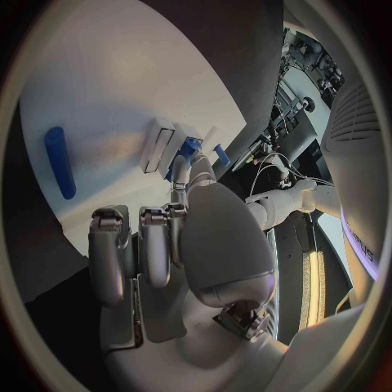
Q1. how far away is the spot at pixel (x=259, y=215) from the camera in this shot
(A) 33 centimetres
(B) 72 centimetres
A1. A

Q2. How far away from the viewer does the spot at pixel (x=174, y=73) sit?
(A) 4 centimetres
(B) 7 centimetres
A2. B

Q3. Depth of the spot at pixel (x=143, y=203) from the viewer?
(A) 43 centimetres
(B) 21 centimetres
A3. B

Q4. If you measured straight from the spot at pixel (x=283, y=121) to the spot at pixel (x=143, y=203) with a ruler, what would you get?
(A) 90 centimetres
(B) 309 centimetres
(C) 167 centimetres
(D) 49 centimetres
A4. C

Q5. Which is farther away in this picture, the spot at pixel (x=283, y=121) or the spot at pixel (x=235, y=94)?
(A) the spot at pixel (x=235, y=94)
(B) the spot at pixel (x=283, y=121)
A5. B

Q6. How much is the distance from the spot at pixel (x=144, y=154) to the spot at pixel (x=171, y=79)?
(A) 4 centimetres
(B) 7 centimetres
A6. B

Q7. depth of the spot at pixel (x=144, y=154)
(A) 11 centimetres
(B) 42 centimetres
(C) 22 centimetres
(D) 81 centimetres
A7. A

